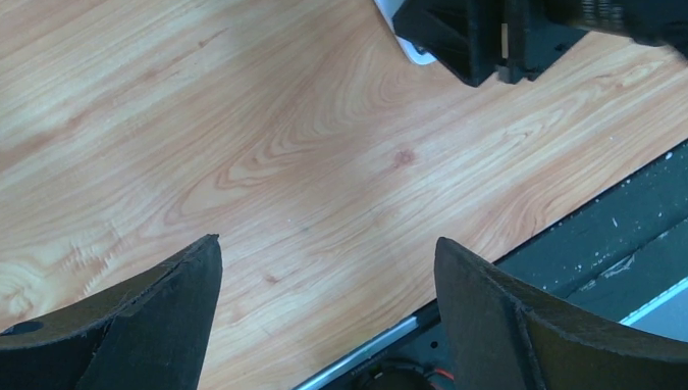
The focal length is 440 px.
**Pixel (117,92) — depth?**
27 centimetres.

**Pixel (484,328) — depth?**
10 centimetres.

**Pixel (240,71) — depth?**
29 centimetres.

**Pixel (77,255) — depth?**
29 centimetres.

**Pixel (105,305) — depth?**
9 centimetres.

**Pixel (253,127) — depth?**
30 centimetres.

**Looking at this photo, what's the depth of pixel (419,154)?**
33 centimetres.

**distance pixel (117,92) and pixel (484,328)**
26 centimetres.

